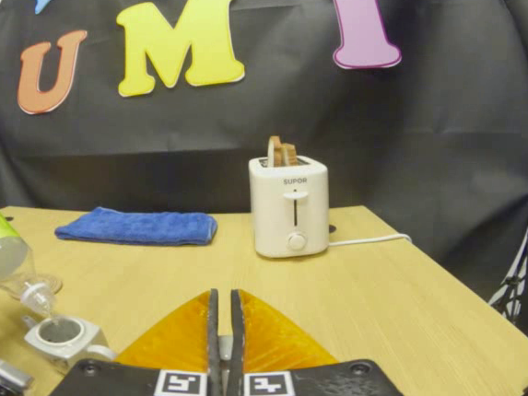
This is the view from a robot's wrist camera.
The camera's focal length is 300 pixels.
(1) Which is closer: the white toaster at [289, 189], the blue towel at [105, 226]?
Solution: the white toaster
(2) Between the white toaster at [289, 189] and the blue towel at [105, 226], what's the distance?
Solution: 0.442 m
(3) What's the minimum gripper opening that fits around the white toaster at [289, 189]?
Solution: 0.128 m
